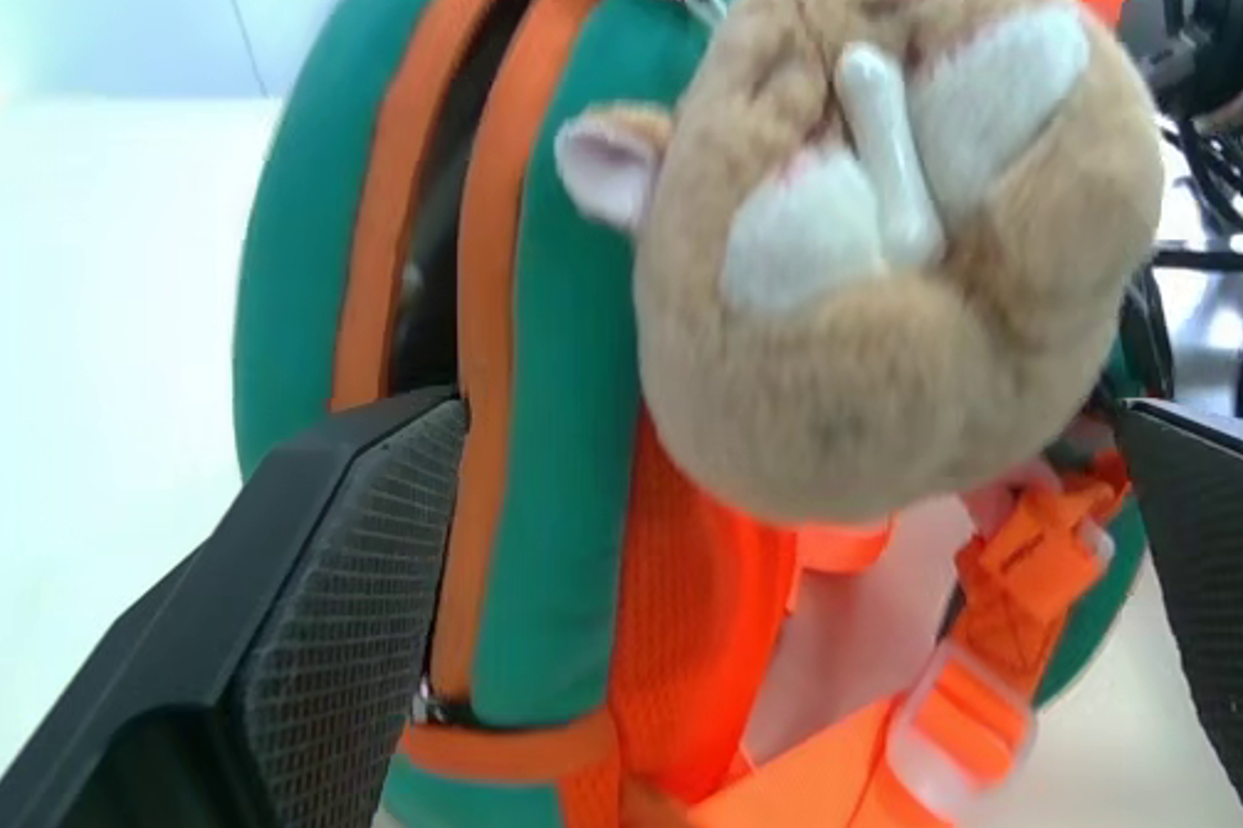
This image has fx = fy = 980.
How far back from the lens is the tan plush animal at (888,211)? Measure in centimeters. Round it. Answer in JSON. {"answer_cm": 11}
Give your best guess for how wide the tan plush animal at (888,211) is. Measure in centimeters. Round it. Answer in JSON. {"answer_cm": 7}
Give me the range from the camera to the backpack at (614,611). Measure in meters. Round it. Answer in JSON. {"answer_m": 0.17}
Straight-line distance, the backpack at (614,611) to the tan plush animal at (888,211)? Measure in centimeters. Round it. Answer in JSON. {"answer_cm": 9}
